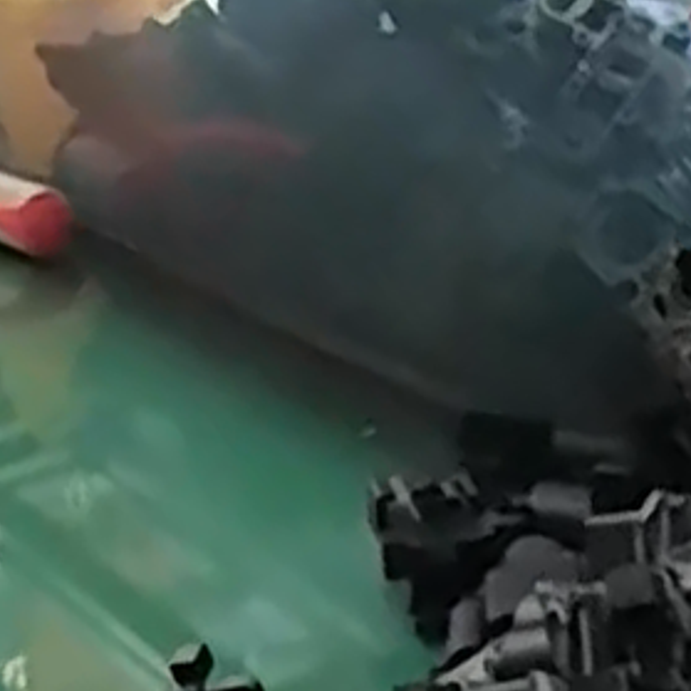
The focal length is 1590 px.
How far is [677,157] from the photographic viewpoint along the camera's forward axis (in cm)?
81.5

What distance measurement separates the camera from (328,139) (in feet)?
3.148

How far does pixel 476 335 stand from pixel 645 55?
175 mm

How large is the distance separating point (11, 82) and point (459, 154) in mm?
494

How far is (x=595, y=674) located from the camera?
349 millimetres

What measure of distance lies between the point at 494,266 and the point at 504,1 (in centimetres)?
19.8

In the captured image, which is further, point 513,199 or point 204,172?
point 204,172

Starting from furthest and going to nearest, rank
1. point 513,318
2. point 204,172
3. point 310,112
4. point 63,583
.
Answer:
1. point 63,583
2. point 204,172
3. point 310,112
4. point 513,318

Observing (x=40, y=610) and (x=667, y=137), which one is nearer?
(x=667, y=137)

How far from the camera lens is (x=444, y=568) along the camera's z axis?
0.617 meters

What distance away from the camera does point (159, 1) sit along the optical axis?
1.207 meters

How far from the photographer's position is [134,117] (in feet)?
3.616

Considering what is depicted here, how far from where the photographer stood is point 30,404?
1.296 meters

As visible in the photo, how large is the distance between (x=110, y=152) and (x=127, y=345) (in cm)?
16.6

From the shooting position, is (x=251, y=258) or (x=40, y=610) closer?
(x=251, y=258)

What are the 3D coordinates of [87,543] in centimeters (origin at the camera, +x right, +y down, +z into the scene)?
(-21.4, 16.3, 135.7)

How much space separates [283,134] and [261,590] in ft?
1.053

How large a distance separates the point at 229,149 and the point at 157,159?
0.074 meters

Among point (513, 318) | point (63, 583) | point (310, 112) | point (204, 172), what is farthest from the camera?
point (63, 583)

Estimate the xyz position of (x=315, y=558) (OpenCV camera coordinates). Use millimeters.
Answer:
(-19, 137, 1050)

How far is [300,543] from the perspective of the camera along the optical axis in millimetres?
1060

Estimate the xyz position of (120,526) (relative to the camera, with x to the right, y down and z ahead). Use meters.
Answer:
(-0.186, 0.149, 1.350)

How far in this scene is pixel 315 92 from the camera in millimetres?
978
